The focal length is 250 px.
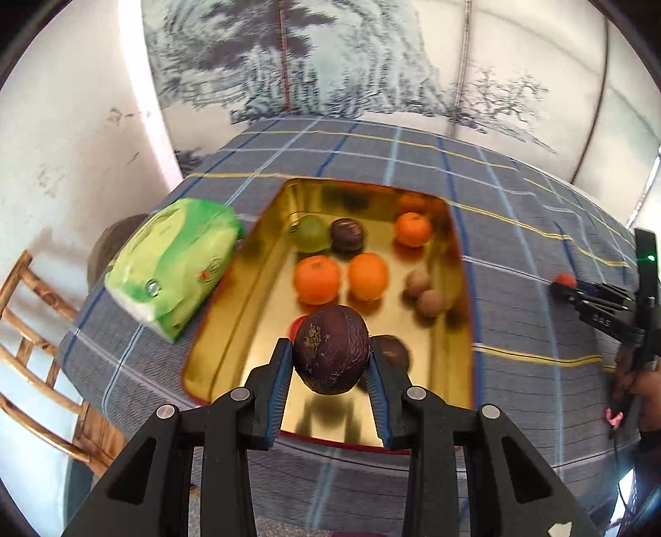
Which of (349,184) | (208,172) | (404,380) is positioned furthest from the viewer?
(208,172)

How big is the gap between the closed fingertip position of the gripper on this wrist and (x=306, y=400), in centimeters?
6.8

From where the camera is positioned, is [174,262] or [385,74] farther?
[385,74]

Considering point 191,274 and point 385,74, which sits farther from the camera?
point 385,74

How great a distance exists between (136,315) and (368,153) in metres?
0.434

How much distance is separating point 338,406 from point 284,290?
0.373ft

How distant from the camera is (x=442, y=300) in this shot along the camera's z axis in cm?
19.8

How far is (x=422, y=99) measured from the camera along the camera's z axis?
552 millimetres

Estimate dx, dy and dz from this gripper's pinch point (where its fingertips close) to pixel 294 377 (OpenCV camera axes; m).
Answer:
(-0.026, 0.038, 0.051)

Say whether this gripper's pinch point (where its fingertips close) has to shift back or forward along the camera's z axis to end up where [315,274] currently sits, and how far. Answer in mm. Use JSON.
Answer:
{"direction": "forward", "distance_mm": 69}

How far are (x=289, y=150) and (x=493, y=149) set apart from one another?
630 mm

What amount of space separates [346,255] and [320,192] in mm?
78

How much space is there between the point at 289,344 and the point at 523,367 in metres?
0.213

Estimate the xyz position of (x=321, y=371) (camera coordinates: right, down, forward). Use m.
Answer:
(-0.003, 0.038, 0.101)

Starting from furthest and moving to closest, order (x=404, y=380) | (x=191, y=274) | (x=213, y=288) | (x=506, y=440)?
(x=213, y=288) → (x=191, y=274) → (x=404, y=380) → (x=506, y=440)

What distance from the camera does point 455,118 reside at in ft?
1.880

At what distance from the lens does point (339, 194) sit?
270 millimetres

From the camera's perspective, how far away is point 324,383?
102 millimetres

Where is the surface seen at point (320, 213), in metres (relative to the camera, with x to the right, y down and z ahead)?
(-0.010, -0.080, 0.295)

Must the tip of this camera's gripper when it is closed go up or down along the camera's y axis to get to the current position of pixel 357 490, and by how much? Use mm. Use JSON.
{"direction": "down", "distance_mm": 104}

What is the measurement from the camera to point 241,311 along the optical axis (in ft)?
0.687

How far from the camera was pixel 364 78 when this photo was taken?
533 millimetres

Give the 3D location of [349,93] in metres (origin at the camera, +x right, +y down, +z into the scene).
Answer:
(0.057, -0.530, 0.578)

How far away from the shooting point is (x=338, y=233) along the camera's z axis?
249 mm

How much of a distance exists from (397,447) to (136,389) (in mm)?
222

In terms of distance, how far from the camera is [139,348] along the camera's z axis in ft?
0.620

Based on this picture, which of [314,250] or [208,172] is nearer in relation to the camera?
[314,250]
